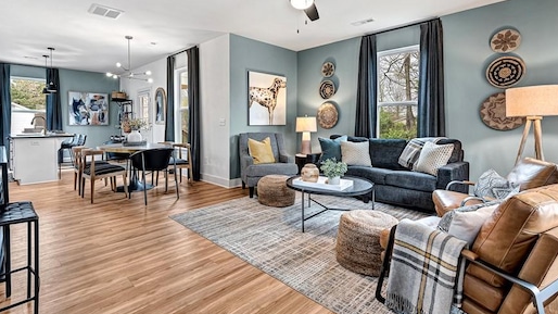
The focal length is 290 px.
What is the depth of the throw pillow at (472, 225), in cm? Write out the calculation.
Edges: (498, 201), (468, 244)
Physical size ≈ 27.5 cm
Apparent size = √((498 − 468)² + (244 − 201)²) = 52 px
Depth = focal length × physical size / apparent size = 290 × 27.5 / 52 = 153.4 cm
